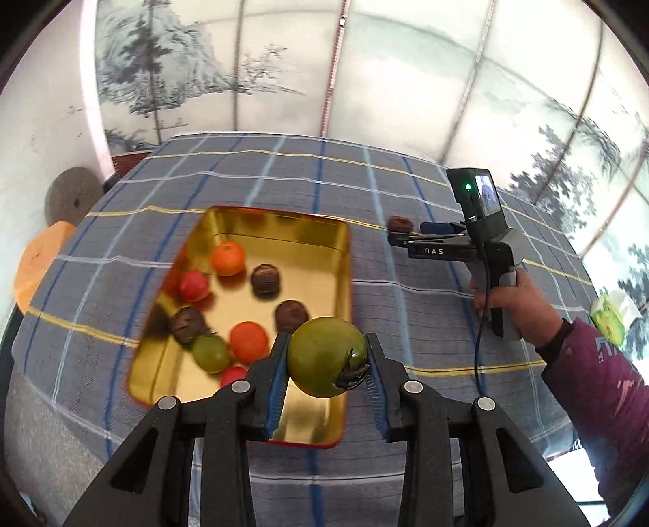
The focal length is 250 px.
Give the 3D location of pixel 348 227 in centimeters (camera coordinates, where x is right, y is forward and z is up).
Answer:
(2.6, 28.2, 5.4)

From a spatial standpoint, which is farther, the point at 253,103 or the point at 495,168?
the point at 253,103

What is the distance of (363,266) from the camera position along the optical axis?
12.41 inches

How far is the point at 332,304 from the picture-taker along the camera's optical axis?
0.273 meters

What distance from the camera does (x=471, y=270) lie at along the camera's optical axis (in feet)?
0.829

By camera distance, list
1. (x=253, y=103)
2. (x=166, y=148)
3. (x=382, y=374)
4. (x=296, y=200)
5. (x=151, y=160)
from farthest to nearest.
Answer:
(x=253, y=103)
(x=166, y=148)
(x=151, y=160)
(x=296, y=200)
(x=382, y=374)

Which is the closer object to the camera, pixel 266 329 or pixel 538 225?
pixel 266 329

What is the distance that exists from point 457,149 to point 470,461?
42.47 inches

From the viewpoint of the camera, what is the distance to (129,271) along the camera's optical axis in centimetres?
25.5

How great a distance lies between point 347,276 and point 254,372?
7.07 inches

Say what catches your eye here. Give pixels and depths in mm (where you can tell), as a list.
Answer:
- green tomato [326, 356]: 98 mm
- tin [342, 259]

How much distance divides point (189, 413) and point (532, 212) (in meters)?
0.910

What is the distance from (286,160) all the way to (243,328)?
1.273ft

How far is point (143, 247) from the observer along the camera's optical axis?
0.282 meters

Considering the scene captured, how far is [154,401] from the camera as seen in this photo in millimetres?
171

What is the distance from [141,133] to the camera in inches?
38.49

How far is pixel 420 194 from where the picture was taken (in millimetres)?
464

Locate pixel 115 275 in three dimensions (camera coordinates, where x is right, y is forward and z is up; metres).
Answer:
(-0.282, 0.247, -0.001)
